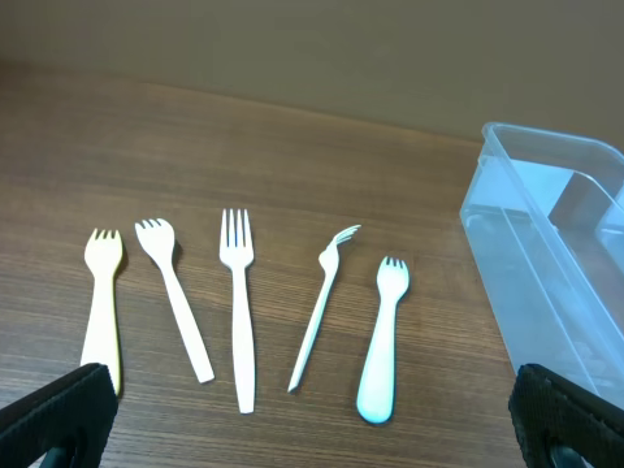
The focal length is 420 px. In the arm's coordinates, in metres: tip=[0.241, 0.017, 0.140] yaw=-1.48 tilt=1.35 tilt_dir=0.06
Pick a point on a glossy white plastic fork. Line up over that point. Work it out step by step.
Glossy white plastic fork: pixel (375, 397)
Spot straight below the gripper: below the picture
Gap right in the picture ≈ 0.060 m
Gap up in the picture ≈ 0.087 m
Picture right, in the arm's axes = (cos(yaw), sin(yaw)) = (cos(-1.48), sin(-1.48)) = (0.091, -0.996)
Picture up, in the arm's axes = (-sin(yaw), cos(yaw)) = (0.996, 0.091)
Move = gap right × picture right + gap up × picture up = 0.060 × (0.091, -0.996) + 0.087 × (0.996, 0.091) = (0.092, -0.052) m
Goal = tip + move = (0.241, 0.017) + (0.092, -0.052) = (0.333, -0.035) m
Distance to move = √(0.092² + (-0.052)²) = 0.106 m
Lined up already (within 0.02 m)? 0.106 ≥ 0.02, so no
